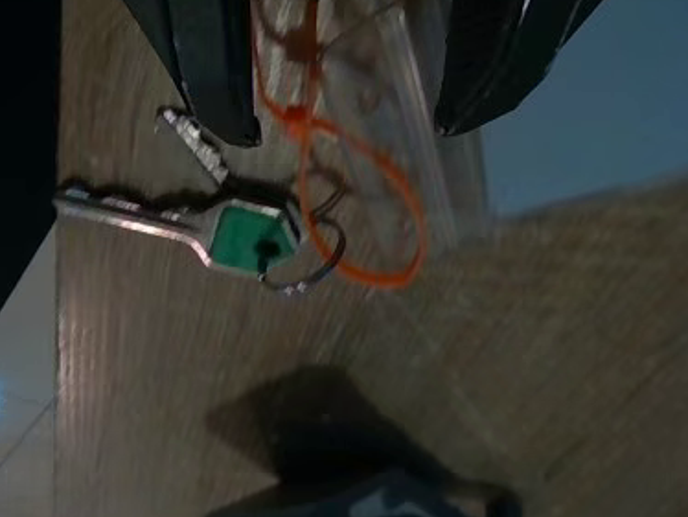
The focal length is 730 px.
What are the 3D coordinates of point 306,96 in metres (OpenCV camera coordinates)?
(-0.007, -0.032, 0.143)

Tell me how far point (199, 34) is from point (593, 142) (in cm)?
10.4

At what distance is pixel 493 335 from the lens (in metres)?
0.207

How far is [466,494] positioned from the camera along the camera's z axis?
0.281 meters

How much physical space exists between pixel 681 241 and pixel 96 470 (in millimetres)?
200

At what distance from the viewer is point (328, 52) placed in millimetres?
136

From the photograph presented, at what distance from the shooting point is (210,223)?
0.538ft

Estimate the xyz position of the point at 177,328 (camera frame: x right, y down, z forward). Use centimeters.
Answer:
(-4.6, 1.9, 19.8)

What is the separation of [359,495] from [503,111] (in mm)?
164

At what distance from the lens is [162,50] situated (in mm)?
82

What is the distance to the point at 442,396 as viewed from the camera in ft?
0.755

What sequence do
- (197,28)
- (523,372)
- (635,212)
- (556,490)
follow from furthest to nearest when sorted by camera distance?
(556,490), (523,372), (635,212), (197,28)

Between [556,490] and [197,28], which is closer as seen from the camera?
[197,28]

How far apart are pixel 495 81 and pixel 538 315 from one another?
0.392 feet

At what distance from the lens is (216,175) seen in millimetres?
157

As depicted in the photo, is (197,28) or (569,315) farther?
(569,315)

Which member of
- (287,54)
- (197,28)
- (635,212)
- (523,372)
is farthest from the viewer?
(523,372)

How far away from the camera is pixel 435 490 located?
277mm

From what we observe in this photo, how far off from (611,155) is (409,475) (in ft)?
0.442

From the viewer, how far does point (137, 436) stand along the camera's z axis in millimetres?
240

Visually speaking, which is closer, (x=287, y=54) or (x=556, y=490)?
(x=287, y=54)

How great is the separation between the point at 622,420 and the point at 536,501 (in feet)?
0.200

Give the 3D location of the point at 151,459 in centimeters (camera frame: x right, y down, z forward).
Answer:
(-6.6, 6.9, 25.0)
